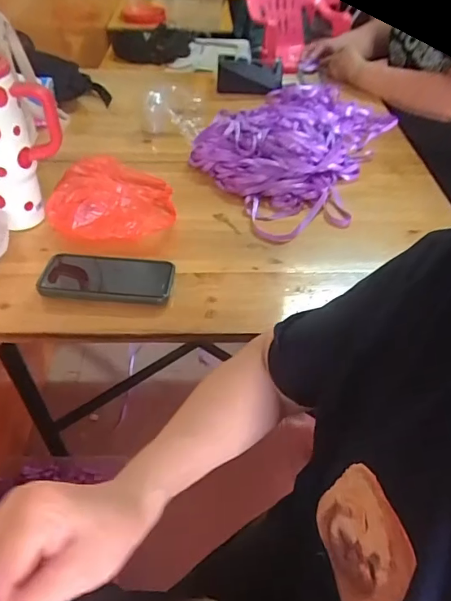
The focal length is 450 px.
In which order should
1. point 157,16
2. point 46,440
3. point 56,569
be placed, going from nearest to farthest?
point 56,569
point 46,440
point 157,16

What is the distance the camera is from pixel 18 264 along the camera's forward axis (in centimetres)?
62.0

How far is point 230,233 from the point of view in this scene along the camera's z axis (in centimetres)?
67.2

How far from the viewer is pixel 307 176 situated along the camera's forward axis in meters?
0.745

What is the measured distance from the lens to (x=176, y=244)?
64.4cm

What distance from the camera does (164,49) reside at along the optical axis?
168.7 cm

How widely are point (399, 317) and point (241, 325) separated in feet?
0.878

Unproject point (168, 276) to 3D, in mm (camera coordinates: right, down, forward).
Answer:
(-76, -32, 609)

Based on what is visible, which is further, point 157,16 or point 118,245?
point 157,16

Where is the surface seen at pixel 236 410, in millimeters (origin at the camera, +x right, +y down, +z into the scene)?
(10, 101, 415)

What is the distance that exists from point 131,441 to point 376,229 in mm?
908

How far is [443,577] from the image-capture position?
0.825ft

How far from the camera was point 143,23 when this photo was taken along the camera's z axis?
78.54 inches

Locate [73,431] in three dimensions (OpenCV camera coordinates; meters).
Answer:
(-0.411, 0.354, 1.229)

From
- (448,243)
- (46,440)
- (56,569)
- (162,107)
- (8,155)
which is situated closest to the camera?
(56,569)

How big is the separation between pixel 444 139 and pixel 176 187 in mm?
704

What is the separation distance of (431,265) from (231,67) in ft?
2.607

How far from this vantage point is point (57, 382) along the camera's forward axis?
1357mm

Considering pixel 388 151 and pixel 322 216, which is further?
pixel 388 151

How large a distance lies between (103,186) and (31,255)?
0.139 meters

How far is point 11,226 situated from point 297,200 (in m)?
0.426

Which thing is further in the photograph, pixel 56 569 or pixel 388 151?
pixel 388 151

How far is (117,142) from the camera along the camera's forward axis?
2.759 ft
